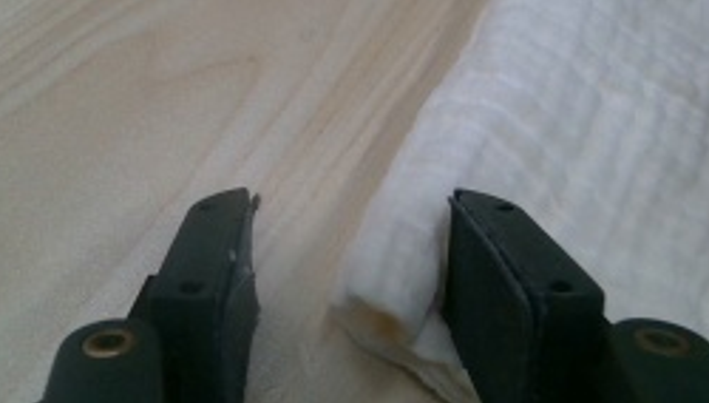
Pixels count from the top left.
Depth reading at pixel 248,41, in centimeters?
14.0
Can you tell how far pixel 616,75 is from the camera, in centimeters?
14.8
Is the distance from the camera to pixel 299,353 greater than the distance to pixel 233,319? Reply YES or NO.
YES
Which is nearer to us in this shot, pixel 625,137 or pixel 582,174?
pixel 582,174
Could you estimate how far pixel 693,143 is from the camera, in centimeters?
14.6
